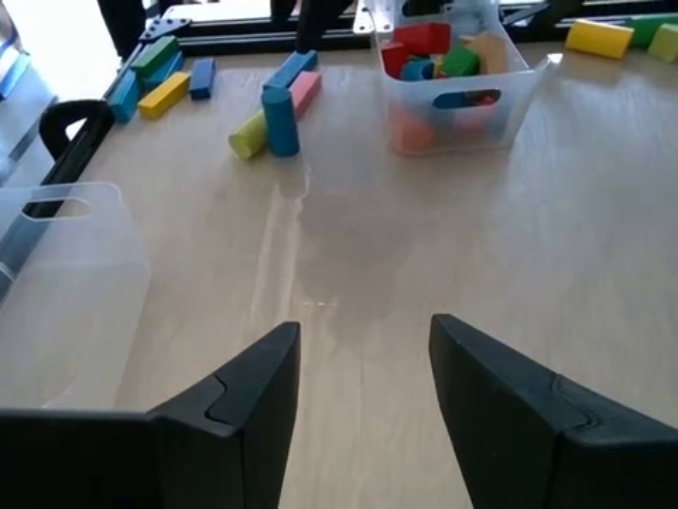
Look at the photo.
1. How much distance separates the camera from the point at (110,129)?
20.4 inches
2. Guess how far the point at (489,252) is from the lens.
14.7 inches
3. Camera distance of the point at (51,40)?
105.4 inches
4. i need the depth for the point at (45,327)
13.7 inches
5. Need depth of the point at (218,188) from the camera.
17.3 inches
6. Which would the camera see as farther away: the point at (400,390) or the point at (536,487)?
the point at (400,390)
7. how far apart the point at (45,327) and the point at (51,40)
122.4 inches
